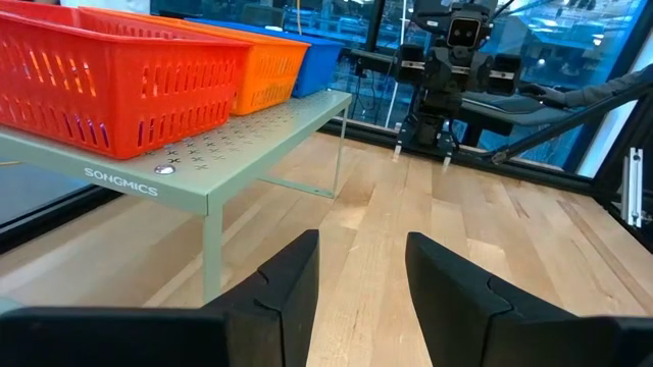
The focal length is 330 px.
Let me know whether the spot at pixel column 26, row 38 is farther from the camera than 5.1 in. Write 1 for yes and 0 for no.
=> 1
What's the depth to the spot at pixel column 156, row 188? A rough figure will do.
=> around 18 cm
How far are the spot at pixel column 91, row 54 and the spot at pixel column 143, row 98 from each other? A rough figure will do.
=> around 3 cm
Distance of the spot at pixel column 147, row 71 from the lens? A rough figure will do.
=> around 19 cm
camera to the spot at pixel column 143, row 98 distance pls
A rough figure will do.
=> around 19 cm
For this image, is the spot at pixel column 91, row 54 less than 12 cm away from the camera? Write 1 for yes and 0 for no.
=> 0
